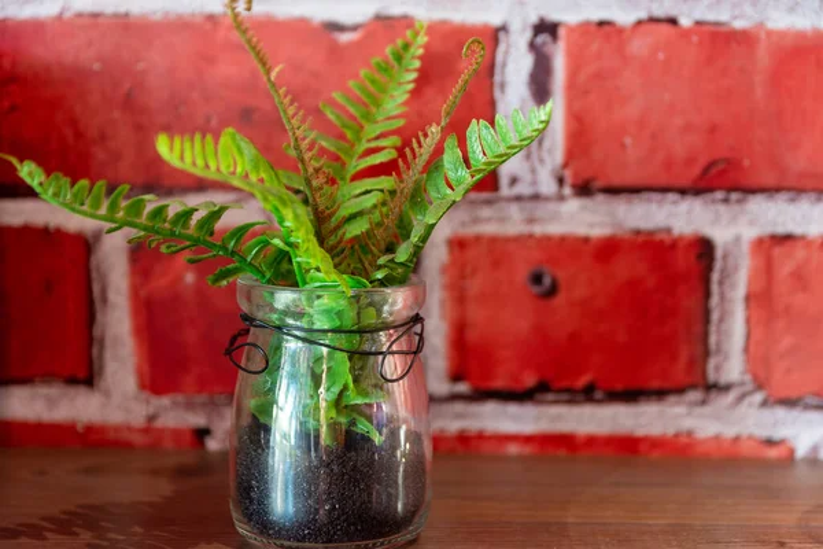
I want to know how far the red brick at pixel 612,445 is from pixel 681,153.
It comes to 115 millimeters.
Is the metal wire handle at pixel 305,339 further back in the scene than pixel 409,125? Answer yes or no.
No.
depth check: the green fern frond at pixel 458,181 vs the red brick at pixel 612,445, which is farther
My answer is the red brick.
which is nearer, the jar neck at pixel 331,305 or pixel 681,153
Closer: the jar neck at pixel 331,305
